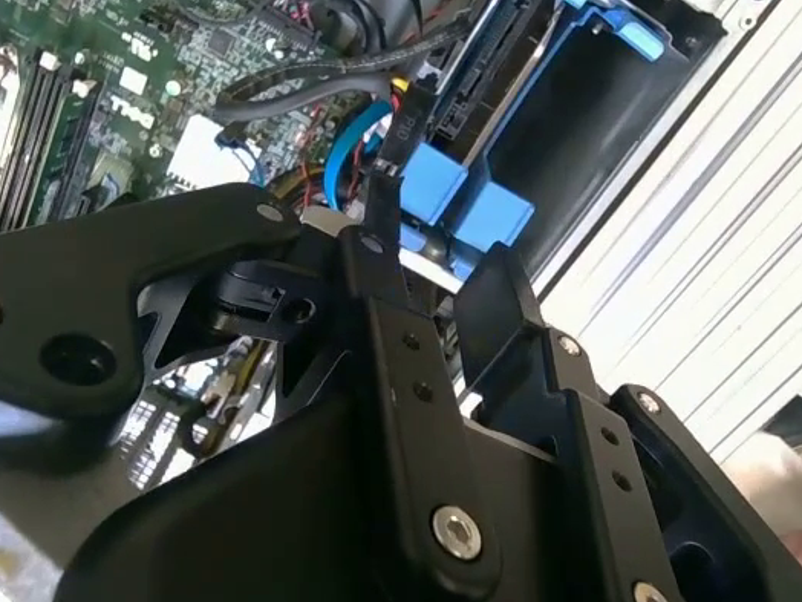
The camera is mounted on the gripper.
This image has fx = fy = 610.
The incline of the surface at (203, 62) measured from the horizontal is 1 deg.
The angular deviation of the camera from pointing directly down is 31 deg.
